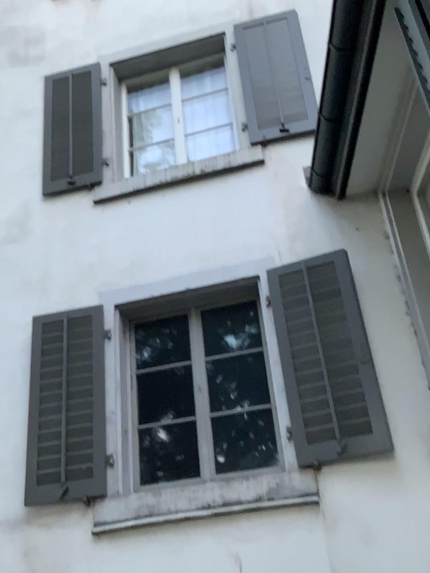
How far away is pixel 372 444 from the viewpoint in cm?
428

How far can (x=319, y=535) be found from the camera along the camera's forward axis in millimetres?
4138

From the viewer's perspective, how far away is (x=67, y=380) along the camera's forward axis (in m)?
4.95

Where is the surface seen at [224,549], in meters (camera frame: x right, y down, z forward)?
(0.06, 1.52, 4.23)

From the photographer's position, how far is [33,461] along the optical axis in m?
4.76

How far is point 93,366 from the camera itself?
4.92m

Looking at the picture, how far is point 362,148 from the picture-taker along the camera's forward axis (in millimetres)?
4761

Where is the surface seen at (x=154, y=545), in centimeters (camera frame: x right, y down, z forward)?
(-36, 155, 434)

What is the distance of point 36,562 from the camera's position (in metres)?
4.47

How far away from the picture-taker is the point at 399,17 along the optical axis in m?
3.23

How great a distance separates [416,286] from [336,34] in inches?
66.6

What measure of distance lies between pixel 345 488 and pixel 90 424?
168 cm

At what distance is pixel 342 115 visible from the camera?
178 inches

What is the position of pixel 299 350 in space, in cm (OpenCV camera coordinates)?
(53, 41, 464)

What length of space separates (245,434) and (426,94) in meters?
2.59
